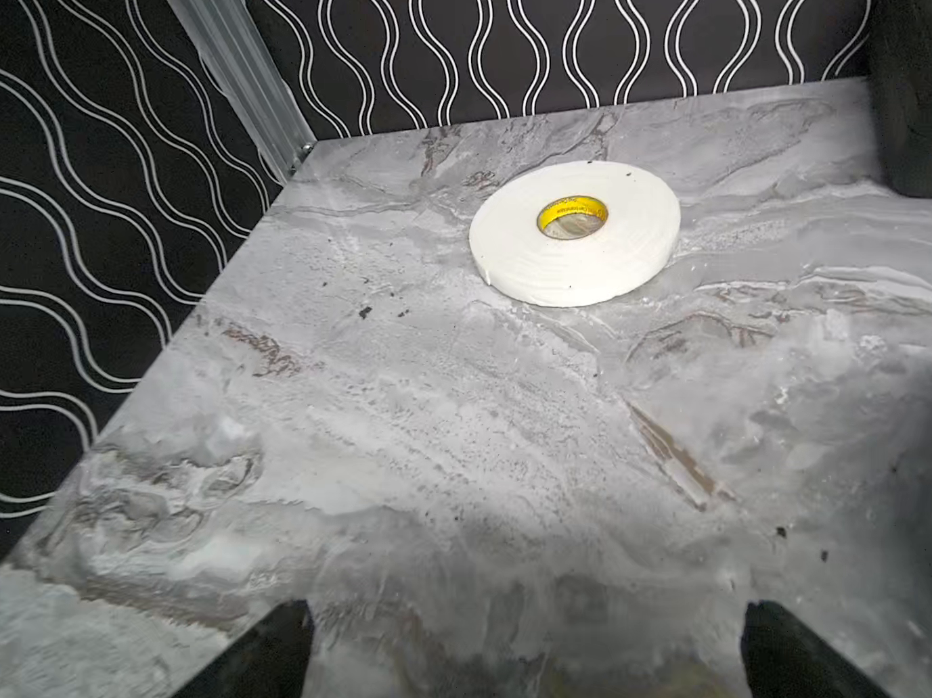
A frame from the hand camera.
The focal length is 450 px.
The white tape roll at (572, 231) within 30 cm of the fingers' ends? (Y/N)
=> Y
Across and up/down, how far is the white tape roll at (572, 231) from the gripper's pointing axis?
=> right: 2.5 cm, up: 3.8 cm
